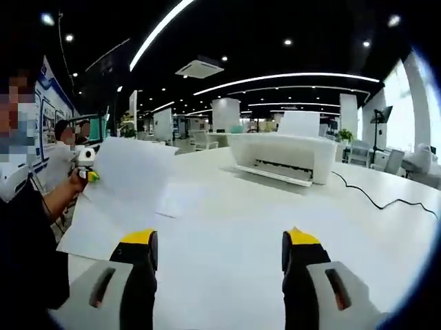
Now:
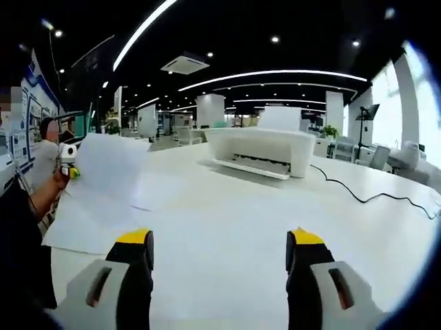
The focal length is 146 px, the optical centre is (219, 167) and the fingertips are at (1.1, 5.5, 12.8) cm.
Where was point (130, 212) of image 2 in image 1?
[153, 218]
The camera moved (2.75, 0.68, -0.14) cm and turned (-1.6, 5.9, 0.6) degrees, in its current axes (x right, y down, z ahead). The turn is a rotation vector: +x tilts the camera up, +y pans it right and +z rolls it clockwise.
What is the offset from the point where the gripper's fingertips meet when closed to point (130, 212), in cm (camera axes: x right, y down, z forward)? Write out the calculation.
Match in image 1: (153, 218)
Lens distortion: too large to triangulate
Depth by eye: about 24.9 cm
Right of the camera: about -18.4 cm
Down from the camera: about 9.3 cm
Offset = (right, down, depth) - fingertips = (-18.4, 9.3, 24.9) - (1.1, 5.5, 12.8) = (-19.5, 3.8, 12.1) cm
Between the fingers? no
